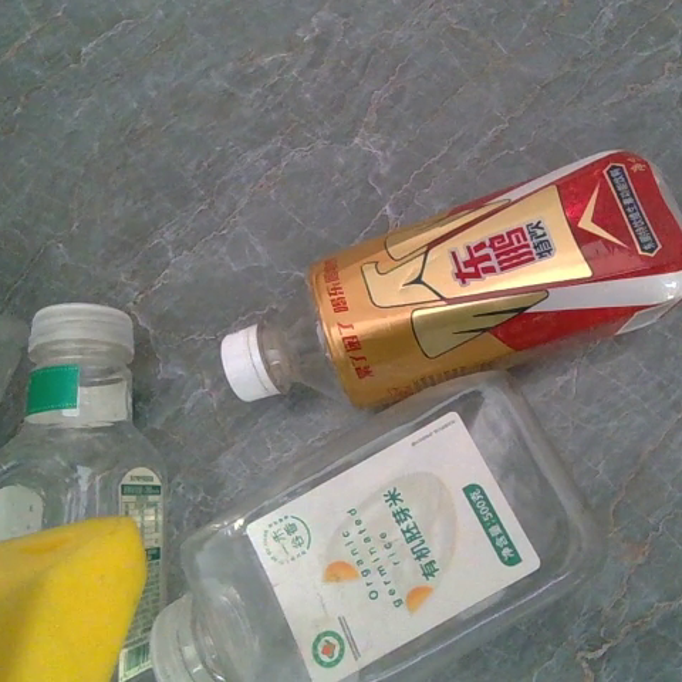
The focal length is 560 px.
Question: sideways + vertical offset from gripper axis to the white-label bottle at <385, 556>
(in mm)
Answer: Left 12 mm, down 80 mm

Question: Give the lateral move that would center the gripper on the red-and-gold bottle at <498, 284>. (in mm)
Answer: Right 28 mm

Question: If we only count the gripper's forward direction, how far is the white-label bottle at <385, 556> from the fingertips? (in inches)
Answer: 2.8 in

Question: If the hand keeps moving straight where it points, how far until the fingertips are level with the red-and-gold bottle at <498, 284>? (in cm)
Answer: 11.9 cm

